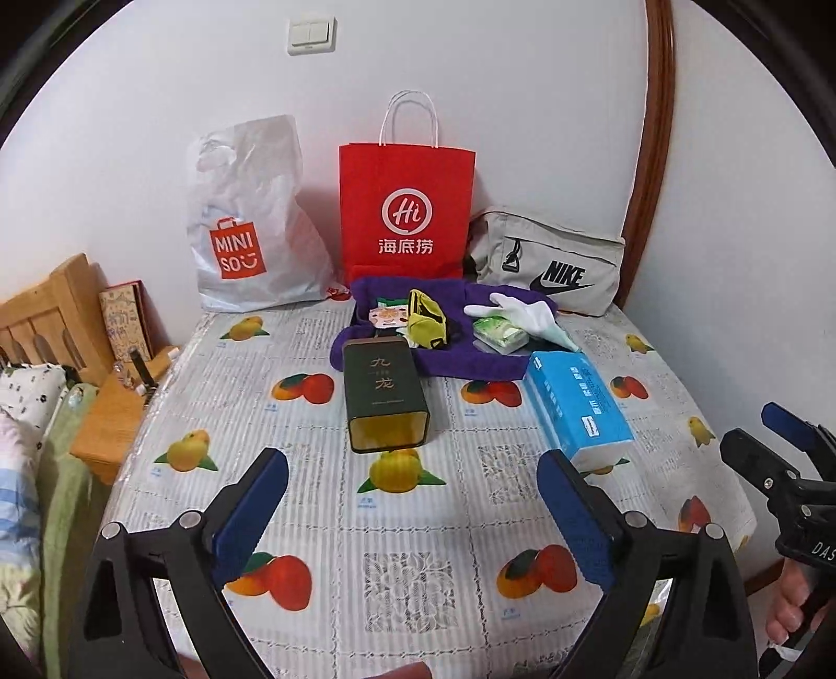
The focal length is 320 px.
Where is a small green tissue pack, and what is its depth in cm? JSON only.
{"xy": [499, 335], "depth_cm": 45.6}
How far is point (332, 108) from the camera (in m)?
0.45
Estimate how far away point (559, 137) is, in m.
0.53
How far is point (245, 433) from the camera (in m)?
0.34
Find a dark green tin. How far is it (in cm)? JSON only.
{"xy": [384, 397], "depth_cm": 31.6}
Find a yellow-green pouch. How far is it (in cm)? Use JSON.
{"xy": [429, 322], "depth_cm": 44.0}
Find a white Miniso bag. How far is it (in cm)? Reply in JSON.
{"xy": [251, 225], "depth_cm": 39.7}
